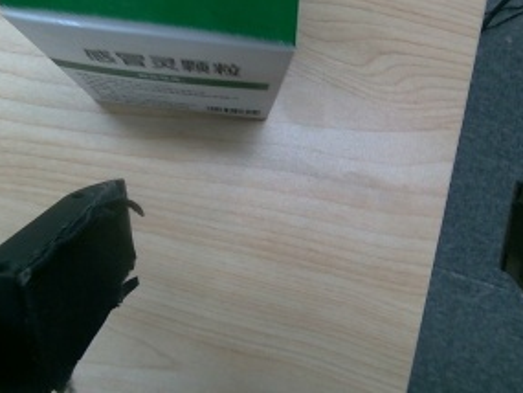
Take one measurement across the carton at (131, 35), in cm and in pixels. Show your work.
True span ≈ 7.5 cm
Edge pixels: (24, 35), (296, 35)
Span in pixels = 296 − 24 = 272 px
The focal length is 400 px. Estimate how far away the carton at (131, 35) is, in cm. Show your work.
Distance = focal length × true span / span in pixels = 400 × 7.5 / 272 = 11.0 cm
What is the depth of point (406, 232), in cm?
18.5
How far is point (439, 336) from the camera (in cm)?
81.5
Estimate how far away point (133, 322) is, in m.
0.165
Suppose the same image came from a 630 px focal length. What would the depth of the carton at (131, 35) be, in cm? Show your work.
Distance = focal length × true span / span in pixels = 630 × 7.5 / 272 = 17.4 cm
